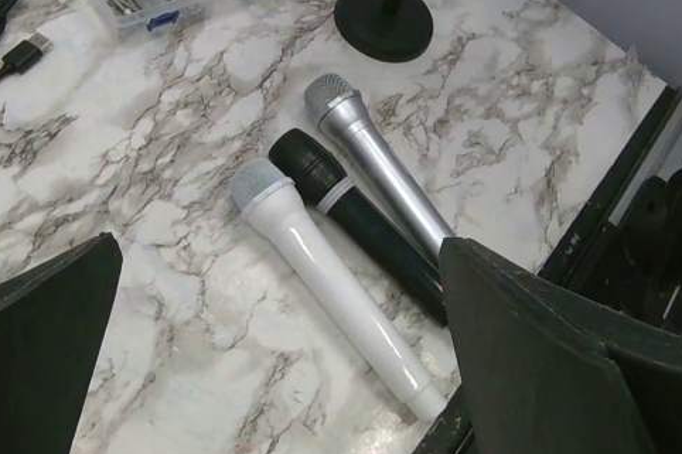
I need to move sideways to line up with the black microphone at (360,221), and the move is 49 mm to the right.
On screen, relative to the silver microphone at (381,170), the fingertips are lower.
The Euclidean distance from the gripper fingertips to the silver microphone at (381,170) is 333 mm.
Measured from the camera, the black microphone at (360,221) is 444 mm away.
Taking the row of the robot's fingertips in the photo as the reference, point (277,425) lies below it.
